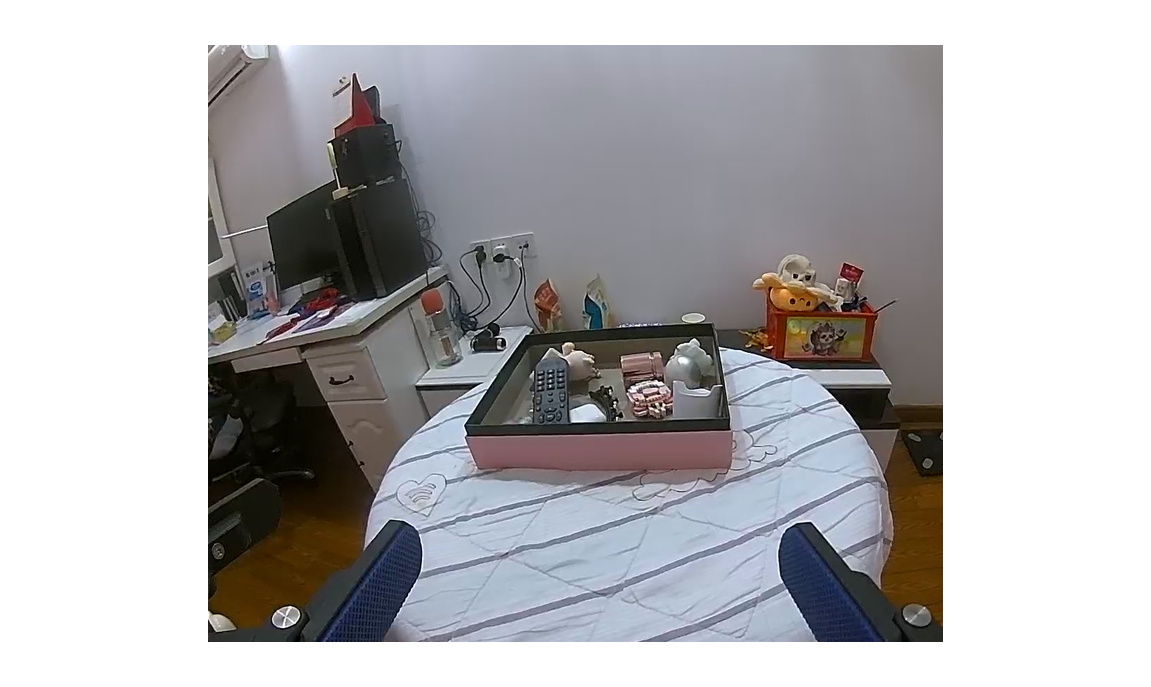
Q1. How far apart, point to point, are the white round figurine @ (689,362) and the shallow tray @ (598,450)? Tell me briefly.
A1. Around 7.0 inches, point to point.

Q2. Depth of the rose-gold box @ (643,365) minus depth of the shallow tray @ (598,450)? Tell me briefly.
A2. 4.5 inches, approximately.

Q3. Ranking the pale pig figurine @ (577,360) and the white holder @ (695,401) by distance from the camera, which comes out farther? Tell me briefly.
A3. The pale pig figurine.

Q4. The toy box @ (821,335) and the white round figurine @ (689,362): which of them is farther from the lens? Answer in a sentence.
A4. That's the toy box.

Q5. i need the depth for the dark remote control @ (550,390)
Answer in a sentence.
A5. That's 20.5 inches.

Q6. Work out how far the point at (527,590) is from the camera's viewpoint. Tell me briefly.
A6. Maybe 12.1 inches.

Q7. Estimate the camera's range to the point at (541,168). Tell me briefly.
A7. Around 53.4 inches.

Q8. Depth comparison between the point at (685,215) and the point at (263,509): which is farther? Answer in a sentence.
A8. The point at (685,215) is further.

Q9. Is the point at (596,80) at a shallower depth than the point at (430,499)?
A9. No

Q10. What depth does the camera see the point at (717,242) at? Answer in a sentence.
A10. It's 52.0 inches away.

